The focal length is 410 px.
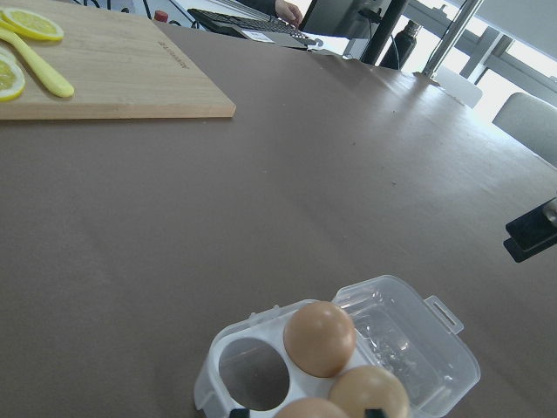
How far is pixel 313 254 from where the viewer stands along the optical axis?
1.208 feet

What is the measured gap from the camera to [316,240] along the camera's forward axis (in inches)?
15.24

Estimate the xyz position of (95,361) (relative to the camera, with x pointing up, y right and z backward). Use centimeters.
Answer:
(-8.3, -9.9, -21.9)

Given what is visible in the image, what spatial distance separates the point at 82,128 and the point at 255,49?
485 mm

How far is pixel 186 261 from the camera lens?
0.981 ft

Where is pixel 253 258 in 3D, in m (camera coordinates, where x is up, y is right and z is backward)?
(-0.041, -0.021, -0.331)

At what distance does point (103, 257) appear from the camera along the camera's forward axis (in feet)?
0.89

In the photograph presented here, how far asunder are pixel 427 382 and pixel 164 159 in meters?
0.29

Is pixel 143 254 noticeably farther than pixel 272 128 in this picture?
No

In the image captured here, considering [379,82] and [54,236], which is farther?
[379,82]

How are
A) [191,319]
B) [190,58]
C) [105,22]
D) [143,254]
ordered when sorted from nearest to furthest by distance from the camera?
1. [191,319]
2. [143,254]
3. [105,22]
4. [190,58]

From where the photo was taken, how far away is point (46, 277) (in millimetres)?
244

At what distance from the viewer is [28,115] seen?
1.119ft

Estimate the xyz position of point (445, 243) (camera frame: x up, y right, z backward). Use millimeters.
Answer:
(-42, 203, -490)

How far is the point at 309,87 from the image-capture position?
0.73 m

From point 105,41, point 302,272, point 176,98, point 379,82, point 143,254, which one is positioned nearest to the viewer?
point 143,254

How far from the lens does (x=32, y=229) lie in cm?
26.6

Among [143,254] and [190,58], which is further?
[190,58]

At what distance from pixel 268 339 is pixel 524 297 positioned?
14.76 inches

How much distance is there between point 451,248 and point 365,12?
0.78 metres

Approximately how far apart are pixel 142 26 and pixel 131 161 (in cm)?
29.9

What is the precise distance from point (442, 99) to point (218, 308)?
1.06m

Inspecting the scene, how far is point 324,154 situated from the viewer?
21.32 inches
